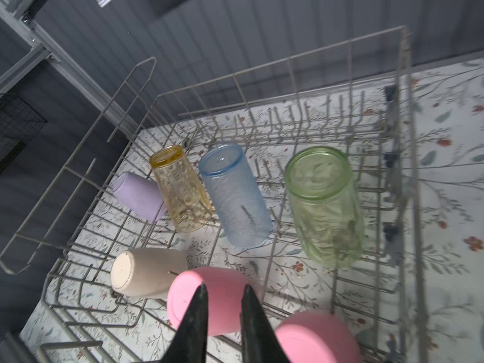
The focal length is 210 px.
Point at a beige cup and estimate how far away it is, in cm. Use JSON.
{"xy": [142, 277], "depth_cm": 30.5}
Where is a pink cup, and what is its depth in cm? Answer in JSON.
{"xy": [225, 282], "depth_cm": 26.6}
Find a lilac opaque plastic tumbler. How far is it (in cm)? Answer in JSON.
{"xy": [136, 191], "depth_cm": 42.9}
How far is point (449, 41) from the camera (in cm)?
37.8
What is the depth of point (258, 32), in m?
0.461
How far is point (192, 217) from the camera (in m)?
0.435
